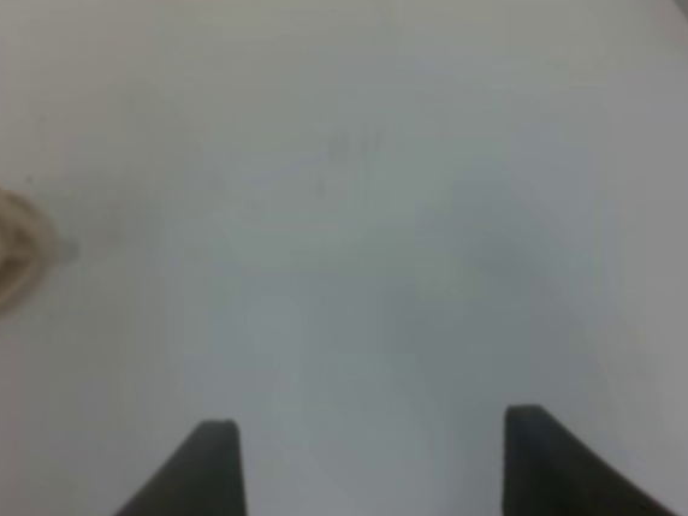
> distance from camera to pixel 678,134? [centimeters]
48.9 centimeters
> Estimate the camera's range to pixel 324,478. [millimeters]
370 millimeters
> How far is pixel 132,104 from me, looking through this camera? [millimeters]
566 millimeters
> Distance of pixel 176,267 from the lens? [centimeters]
46.4 centimeters
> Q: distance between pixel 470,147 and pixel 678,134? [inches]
5.3 inches
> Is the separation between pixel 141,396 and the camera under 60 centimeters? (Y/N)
Y
